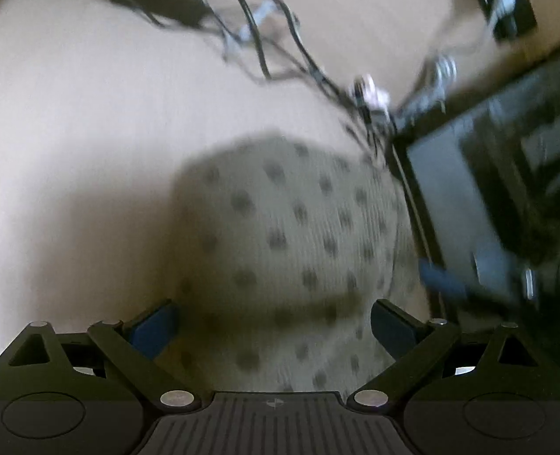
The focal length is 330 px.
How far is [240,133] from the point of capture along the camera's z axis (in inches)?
11.49

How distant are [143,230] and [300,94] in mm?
303

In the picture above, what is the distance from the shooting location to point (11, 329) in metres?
0.112

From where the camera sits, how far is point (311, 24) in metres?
0.369

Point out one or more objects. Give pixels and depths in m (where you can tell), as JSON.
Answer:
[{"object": "worktop", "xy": [52, 162], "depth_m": 0.159}, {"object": "spotted cloth", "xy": [285, 240]}]

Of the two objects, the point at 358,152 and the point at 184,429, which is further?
the point at 358,152

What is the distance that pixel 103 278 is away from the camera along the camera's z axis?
15.9 centimetres

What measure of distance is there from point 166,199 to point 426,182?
408 millimetres

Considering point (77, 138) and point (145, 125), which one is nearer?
point (77, 138)

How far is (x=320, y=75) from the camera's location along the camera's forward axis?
41.2cm

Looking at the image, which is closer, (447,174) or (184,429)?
(184,429)

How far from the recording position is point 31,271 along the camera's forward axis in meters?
0.131

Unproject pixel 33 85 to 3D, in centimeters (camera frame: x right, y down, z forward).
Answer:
(-16.6, -9.6, 16.0)

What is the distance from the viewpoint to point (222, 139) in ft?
0.893

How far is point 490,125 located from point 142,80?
467 mm

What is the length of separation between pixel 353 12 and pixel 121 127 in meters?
0.332

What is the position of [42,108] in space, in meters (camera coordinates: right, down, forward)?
(-0.154, -0.077, 0.162)

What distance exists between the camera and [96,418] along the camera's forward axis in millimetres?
48
